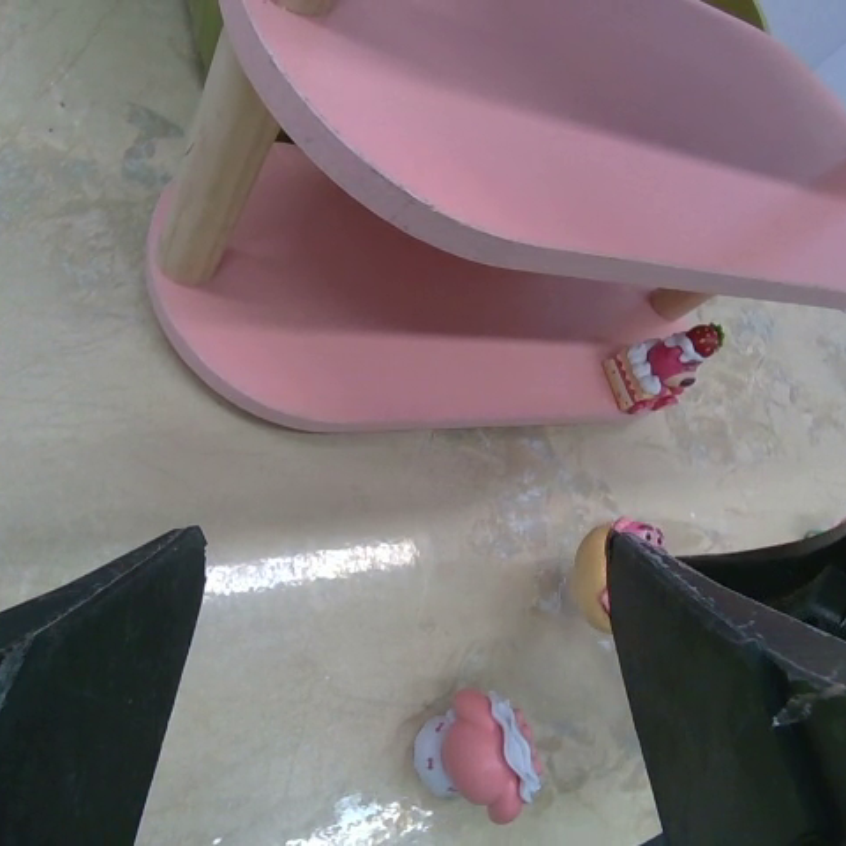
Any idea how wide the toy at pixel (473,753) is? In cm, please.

5.8 centimeters

